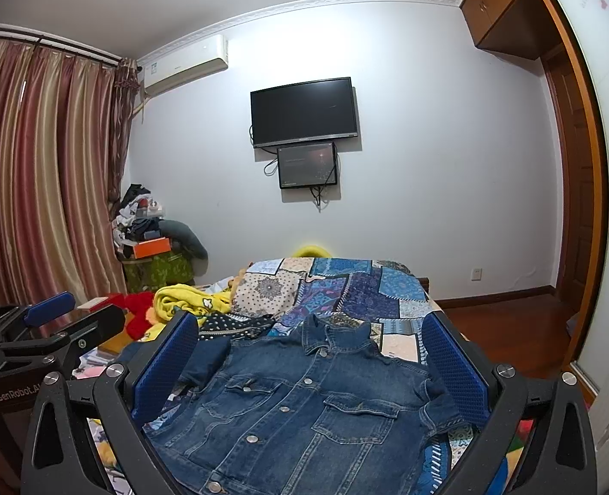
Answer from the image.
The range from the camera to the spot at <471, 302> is 1752 millimeters.
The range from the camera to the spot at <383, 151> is 1658 millimeters.
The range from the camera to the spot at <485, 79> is 1353 millimeters.
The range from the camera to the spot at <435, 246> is 1735 millimeters.
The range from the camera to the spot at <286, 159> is 1722 millimeters.
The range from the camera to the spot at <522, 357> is 1037 millimeters.
